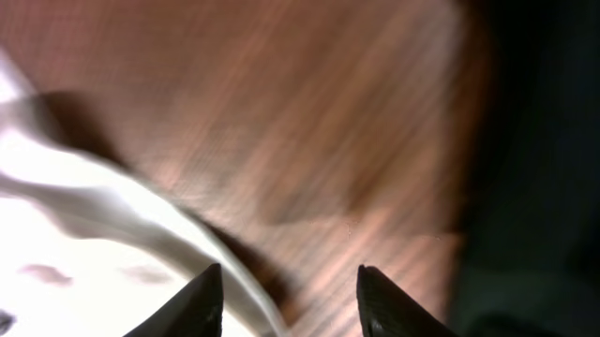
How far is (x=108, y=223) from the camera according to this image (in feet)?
0.385

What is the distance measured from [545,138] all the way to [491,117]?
0.058 feet

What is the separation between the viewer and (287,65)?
0.093 m

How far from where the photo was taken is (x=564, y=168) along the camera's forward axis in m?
0.095

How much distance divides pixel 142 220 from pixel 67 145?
37 mm

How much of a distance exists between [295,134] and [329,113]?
1.3 cm

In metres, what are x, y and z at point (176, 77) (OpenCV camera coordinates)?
(-0.039, -0.029, 0.097)

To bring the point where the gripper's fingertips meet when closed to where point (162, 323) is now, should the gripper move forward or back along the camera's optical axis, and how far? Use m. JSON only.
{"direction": "back", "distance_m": 0.036}

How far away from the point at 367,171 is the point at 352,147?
1.0 cm

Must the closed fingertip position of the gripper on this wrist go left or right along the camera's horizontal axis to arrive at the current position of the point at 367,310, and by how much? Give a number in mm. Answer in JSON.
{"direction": "right", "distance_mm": 20}

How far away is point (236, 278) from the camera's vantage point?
0.121 meters

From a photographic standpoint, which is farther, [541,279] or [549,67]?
[541,279]

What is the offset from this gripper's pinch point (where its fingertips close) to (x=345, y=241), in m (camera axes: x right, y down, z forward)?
(0.018, -0.007, 0.018)

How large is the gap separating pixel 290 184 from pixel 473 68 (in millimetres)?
67

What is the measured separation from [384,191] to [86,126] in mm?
107

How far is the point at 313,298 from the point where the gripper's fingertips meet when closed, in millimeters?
35

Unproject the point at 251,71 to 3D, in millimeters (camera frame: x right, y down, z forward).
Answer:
(-14, -30, 95)

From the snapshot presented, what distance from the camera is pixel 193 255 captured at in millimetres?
120

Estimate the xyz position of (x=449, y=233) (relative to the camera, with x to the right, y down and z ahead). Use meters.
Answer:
(0.054, 0.024, 0.108)

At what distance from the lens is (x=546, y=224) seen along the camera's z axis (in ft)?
0.334

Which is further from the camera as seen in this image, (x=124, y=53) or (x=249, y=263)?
(x=249, y=263)

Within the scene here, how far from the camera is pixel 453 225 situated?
107 mm

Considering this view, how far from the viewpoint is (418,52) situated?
0.088 meters

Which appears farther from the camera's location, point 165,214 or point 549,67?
point 165,214

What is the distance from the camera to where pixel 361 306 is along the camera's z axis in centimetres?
9.0
